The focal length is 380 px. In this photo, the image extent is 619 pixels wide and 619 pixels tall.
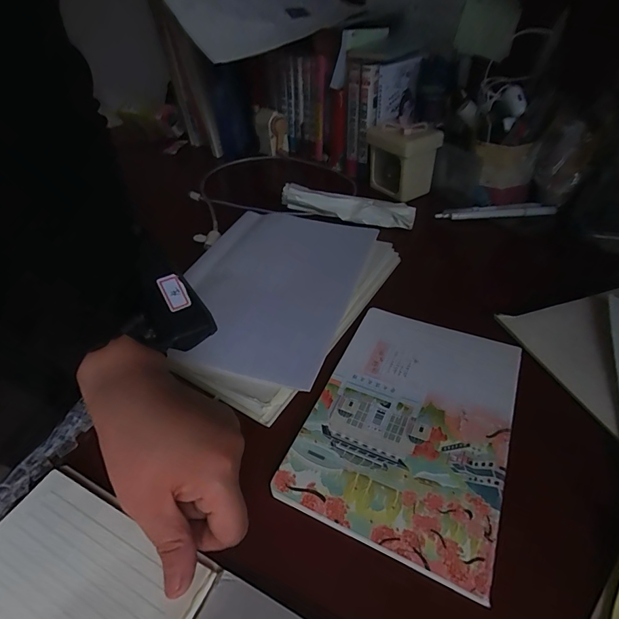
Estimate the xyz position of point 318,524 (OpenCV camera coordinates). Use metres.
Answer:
(0.006, 0.140, 0.246)

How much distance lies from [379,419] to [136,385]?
17.6cm

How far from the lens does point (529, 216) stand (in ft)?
1.677

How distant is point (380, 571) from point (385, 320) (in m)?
0.215

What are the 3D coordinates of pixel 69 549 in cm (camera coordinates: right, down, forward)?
(-14.8, 14.8, 23.4)

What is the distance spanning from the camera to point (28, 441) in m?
0.433

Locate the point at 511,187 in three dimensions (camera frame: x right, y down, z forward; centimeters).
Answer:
(27.2, -16.4, 51.3)

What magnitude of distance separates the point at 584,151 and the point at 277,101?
51.4cm

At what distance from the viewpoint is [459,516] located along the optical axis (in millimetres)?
239

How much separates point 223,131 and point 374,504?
2.340ft

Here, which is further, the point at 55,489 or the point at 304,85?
the point at 304,85

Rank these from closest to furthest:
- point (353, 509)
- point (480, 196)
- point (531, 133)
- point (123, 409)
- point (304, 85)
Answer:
point (123, 409)
point (353, 509)
point (531, 133)
point (480, 196)
point (304, 85)

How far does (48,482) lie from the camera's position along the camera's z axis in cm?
26.2

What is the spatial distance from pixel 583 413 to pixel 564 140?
1.199 ft

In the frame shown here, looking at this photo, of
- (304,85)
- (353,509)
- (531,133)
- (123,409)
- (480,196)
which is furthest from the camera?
(304,85)

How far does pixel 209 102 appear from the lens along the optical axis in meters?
0.703

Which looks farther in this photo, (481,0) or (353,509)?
(481,0)

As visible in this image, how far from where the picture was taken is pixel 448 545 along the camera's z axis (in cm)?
22.7

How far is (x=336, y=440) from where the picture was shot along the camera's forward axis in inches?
11.20

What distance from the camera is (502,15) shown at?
1.645ft

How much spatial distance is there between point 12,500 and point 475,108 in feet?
2.104

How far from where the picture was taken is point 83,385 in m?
0.231

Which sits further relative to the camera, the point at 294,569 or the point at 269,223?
the point at 269,223
